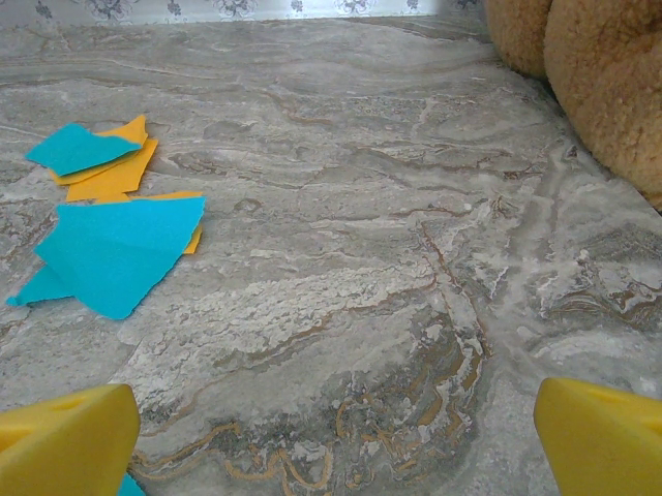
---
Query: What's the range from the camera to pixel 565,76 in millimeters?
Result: About 253 mm
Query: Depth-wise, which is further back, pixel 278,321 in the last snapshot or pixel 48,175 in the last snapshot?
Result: Pixel 48,175 in the last snapshot
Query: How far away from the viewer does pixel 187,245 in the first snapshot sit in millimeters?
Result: About 203 mm
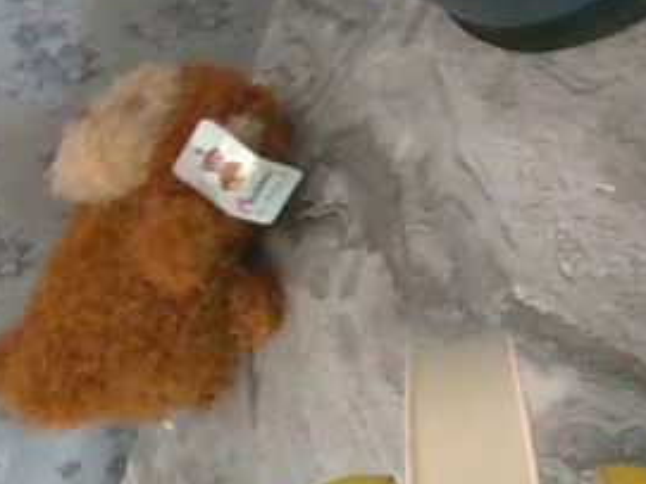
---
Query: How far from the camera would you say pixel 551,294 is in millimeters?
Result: About 300 mm
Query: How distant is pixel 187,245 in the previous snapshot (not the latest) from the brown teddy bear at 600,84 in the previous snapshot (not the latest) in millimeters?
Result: About 242 mm
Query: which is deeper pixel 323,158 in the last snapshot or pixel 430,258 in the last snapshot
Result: Pixel 323,158 in the last snapshot
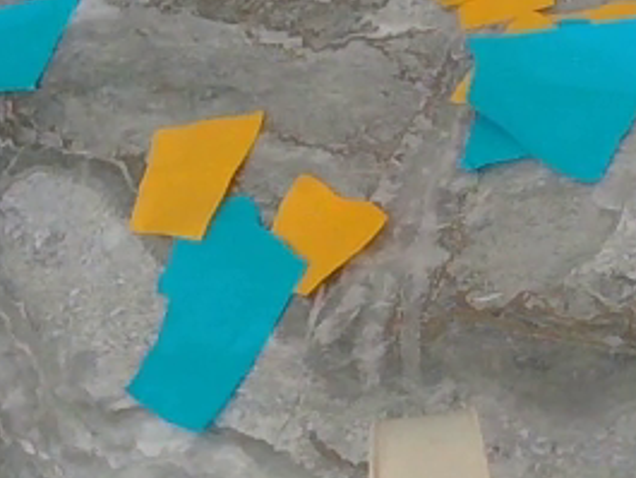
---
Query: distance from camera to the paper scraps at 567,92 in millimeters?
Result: About 349 mm
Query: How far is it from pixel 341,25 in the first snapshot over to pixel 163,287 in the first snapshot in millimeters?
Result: About 323 mm
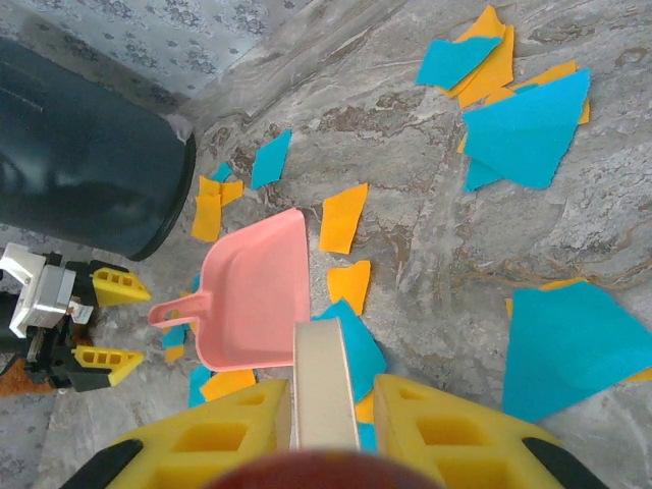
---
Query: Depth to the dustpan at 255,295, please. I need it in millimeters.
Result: About 401 mm
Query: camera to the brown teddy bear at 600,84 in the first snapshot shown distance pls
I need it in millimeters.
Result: About 225 mm
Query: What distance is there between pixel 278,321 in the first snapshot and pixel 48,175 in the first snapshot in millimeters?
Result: About 174 mm
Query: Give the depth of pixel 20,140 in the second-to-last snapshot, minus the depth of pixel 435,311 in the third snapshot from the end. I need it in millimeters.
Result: 92 mm
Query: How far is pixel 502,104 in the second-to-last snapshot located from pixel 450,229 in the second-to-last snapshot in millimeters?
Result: About 55 mm
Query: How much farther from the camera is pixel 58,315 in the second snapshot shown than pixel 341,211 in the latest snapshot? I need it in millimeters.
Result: 90 mm
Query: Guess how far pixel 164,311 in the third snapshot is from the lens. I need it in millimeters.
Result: About 372 mm
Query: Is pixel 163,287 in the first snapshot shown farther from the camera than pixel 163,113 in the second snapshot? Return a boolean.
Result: False
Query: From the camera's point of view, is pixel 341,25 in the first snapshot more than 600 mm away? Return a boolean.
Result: False
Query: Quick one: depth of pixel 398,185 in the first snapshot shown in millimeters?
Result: About 239 mm
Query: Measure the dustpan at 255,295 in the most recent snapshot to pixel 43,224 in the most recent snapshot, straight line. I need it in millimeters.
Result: About 324 mm
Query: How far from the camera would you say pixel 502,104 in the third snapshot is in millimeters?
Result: About 356 mm
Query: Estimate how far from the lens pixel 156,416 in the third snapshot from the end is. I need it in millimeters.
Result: About 463 mm
